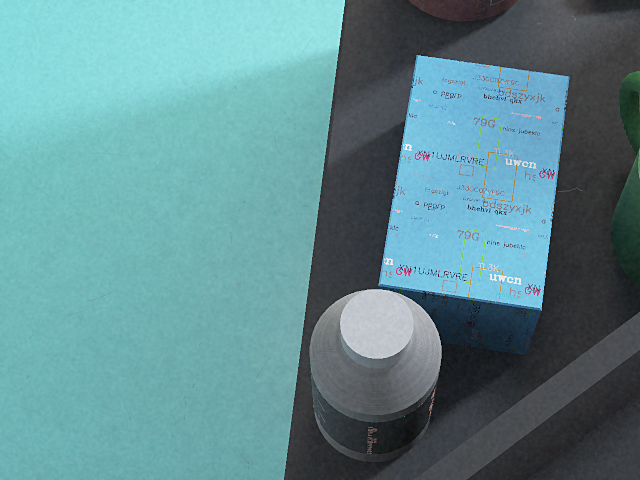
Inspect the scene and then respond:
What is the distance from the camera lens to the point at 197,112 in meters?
1.567

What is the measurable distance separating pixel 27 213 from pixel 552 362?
35.65 inches

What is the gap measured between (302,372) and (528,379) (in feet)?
0.357

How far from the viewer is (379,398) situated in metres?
0.627

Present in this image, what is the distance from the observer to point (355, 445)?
68.3cm

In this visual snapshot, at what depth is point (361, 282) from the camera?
2.431ft

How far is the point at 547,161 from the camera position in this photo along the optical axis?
0.693m

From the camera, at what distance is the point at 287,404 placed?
1.443m

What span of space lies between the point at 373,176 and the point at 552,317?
116 mm

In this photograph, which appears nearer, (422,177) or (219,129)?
(422,177)

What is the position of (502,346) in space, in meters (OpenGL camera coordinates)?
(0.088, -0.051, -0.718)

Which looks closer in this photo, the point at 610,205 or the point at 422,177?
the point at 422,177

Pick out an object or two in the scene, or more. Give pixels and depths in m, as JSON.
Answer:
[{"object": "box", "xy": [476, 199], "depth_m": 0.686}]

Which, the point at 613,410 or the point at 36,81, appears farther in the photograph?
the point at 36,81

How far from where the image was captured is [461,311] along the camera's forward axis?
2.243 ft

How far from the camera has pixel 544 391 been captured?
59.3 centimetres

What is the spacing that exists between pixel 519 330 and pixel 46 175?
0.933 meters

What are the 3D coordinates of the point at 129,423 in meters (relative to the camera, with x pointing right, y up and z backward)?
(-0.183, -0.176, -1.439)
